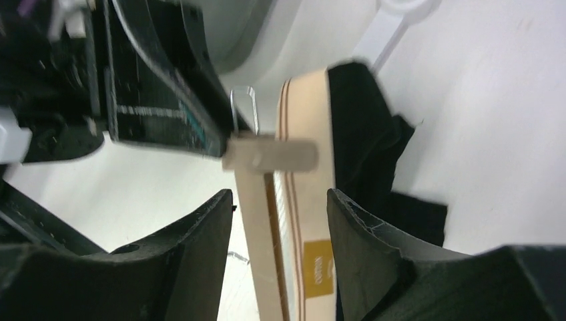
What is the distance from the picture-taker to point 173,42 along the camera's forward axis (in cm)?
20.8

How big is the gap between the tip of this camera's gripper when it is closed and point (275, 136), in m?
0.042

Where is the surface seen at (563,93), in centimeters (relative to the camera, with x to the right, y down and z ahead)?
(26.4, -6.4, 26.8)

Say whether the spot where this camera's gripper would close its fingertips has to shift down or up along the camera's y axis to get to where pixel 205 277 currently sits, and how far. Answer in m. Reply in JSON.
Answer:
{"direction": "down", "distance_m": 0.023}

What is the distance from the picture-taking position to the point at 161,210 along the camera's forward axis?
39.0 cm

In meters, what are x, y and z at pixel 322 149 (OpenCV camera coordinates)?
(0.024, -0.007, 0.173)

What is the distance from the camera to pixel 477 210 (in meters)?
0.277

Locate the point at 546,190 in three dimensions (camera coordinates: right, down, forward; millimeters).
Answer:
(243, 26, 262)

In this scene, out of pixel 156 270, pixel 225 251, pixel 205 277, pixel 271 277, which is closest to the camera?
pixel 156 270

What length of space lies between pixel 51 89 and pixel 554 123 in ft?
1.453

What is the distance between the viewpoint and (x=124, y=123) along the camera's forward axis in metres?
0.187

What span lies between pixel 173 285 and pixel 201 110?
0.388ft

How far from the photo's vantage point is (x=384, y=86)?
319mm

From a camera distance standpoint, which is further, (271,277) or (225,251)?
(271,277)

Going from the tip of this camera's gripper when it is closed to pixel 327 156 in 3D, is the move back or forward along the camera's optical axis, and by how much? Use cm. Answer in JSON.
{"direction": "forward", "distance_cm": 2.6}

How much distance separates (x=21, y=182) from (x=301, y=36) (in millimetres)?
516

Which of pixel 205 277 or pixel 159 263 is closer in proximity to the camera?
pixel 159 263

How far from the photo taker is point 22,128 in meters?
0.244

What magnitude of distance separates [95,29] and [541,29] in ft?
1.271

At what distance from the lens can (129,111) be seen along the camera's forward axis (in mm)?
187

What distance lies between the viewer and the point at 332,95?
16.9 centimetres

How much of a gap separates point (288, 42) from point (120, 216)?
333mm

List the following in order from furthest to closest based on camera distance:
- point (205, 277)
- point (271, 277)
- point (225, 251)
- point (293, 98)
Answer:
point (271, 277)
point (293, 98)
point (225, 251)
point (205, 277)

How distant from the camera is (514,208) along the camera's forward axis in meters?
0.268

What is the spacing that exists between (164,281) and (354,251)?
0.059 m

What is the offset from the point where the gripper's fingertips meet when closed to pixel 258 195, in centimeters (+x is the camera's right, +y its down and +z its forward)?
(-1.4, 0.6, 4.3)

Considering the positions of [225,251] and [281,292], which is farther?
[281,292]
